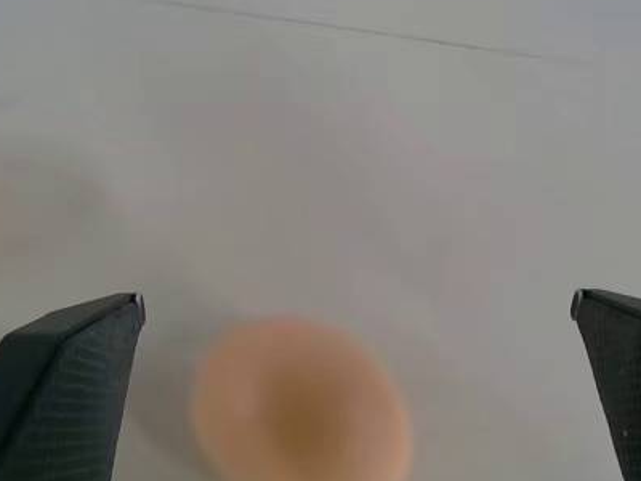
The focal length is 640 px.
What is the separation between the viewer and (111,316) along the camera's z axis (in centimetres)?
8.9

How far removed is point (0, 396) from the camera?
0.07 meters

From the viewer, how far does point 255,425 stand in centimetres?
13.9

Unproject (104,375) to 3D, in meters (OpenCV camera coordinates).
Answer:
(-0.029, 0.018, 0.085)

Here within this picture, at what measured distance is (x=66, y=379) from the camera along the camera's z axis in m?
0.07

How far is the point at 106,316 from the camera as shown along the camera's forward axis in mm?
88

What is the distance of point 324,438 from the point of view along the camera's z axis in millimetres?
139

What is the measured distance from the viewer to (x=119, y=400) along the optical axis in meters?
0.09

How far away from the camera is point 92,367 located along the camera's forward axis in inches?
3.14

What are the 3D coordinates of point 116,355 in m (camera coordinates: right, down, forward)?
(-0.029, 0.017, 0.091)

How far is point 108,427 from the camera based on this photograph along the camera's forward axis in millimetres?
85
